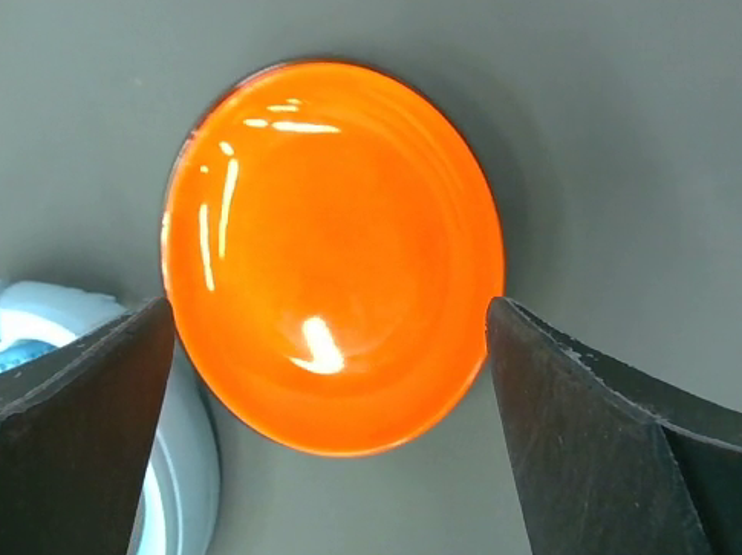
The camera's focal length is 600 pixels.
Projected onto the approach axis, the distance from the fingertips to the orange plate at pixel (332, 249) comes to 70 millimeters.
